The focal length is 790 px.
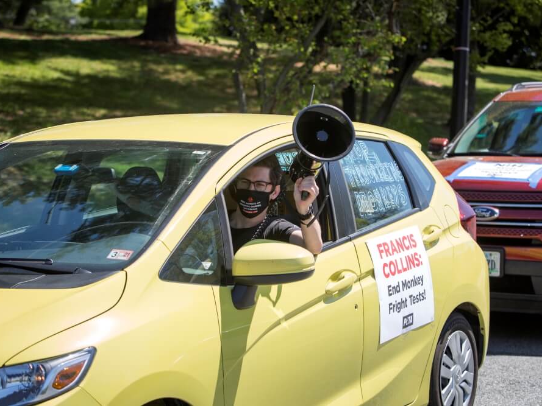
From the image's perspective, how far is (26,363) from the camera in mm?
2290

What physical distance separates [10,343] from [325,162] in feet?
5.29

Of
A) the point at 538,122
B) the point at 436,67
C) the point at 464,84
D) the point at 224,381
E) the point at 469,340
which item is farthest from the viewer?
the point at 436,67

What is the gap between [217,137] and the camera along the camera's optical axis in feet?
11.0

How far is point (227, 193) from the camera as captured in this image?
3672 millimetres

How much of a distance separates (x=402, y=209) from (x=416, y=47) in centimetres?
1522

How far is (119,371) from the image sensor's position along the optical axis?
7.90ft

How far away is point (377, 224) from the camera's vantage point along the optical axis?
12.8 ft

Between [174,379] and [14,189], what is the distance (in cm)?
149

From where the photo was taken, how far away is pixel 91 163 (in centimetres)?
346

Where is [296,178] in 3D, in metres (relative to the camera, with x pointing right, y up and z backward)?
(0.11, 0.11, -3.41)

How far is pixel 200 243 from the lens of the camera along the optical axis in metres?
2.92

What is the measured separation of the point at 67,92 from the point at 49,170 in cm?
1794

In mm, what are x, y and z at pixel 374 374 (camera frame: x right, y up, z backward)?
(483, -798, -3660)

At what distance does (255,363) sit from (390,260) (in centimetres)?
115

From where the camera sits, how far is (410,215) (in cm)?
418

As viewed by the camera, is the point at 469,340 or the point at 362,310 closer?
the point at 362,310

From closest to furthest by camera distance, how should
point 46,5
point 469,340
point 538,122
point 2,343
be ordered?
point 2,343, point 469,340, point 538,122, point 46,5

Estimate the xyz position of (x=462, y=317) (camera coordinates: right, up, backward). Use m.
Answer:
(1.09, -0.65, -4.49)

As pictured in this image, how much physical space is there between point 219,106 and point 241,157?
19417 mm

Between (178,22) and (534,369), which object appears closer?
(534,369)

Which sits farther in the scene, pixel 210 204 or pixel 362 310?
pixel 362 310

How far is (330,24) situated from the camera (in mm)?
13655
